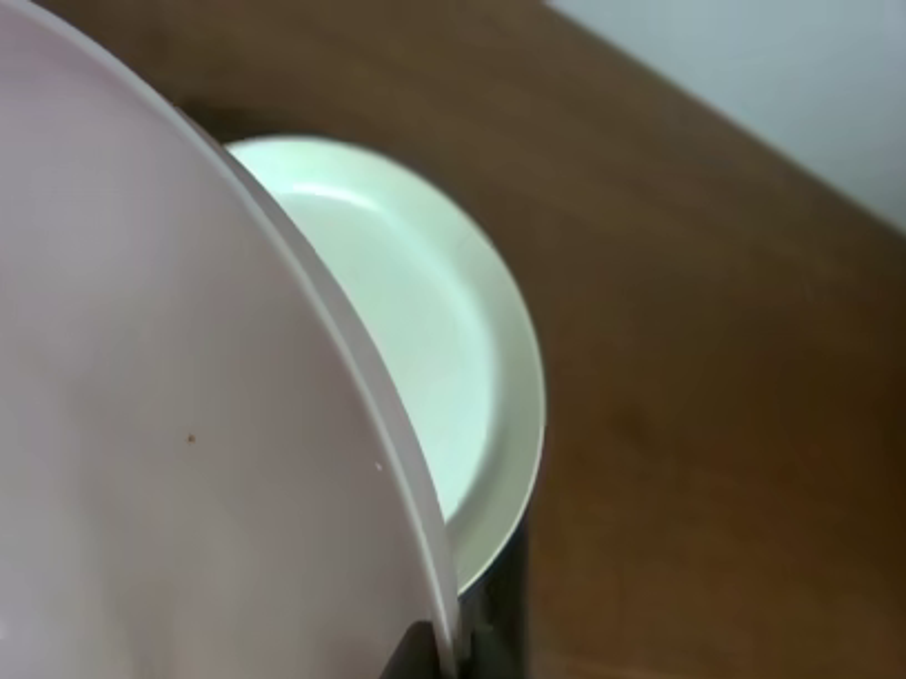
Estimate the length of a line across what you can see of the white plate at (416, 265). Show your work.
Actual span ≈ 17.1 cm
Edges: (331, 141), (525, 505)
Span in pixels = sqrt((525 - 331)^2 + (505 - 141)^2) = 412 px
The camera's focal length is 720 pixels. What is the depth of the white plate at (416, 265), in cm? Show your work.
Depth = focal length * actual span / span in pixels = 720 * 17.1 / 412 = 29.9 cm
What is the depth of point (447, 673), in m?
0.079
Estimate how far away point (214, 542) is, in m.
0.116
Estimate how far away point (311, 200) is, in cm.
29.7
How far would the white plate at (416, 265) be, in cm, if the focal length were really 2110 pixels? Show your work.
Depth = focal length * actual span / span in pixels = 2110 * 17.1 / 412 = 87.6 cm
